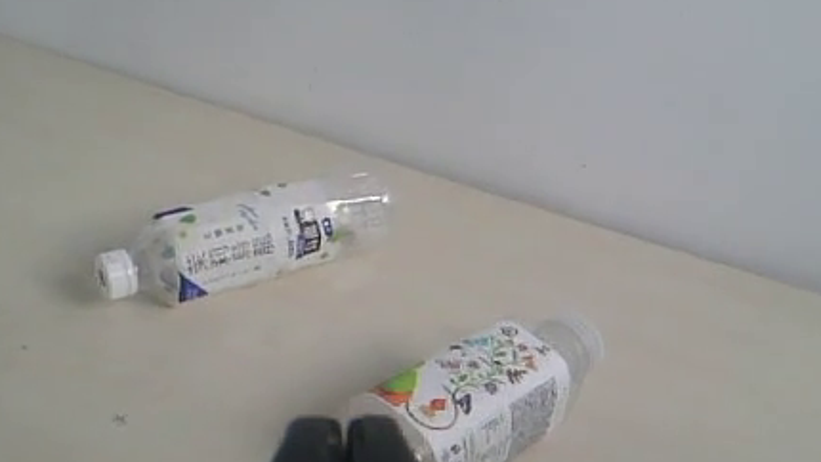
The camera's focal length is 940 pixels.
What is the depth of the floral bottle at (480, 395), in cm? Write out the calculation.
Actual size ≈ 6.8 cm
Edge pixels: (452, 345), (515, 456)
Apparent size = √((515 − 452)² + (456 − 345)²) = 128 px
Distance from the camera = focal length × actual size / apparent size = 940 × 6.8 / 128 = 49.9 cm
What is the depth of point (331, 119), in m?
0.861
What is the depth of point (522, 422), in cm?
50.4
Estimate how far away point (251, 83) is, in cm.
87.8
